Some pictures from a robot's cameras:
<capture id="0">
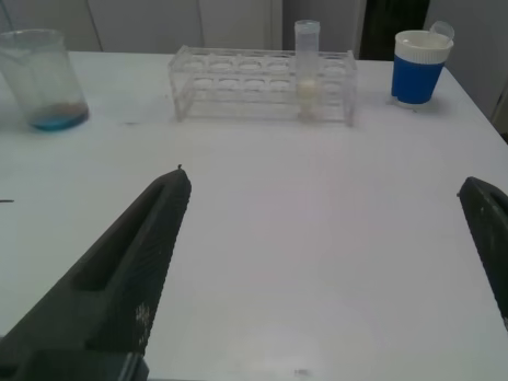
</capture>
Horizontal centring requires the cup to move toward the right.
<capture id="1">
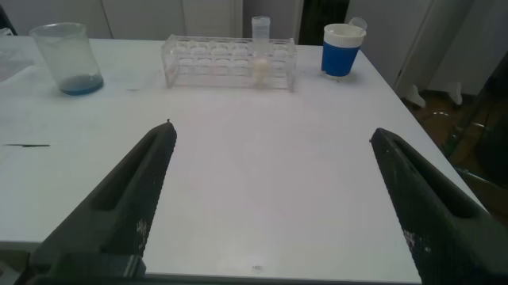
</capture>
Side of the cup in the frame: left.
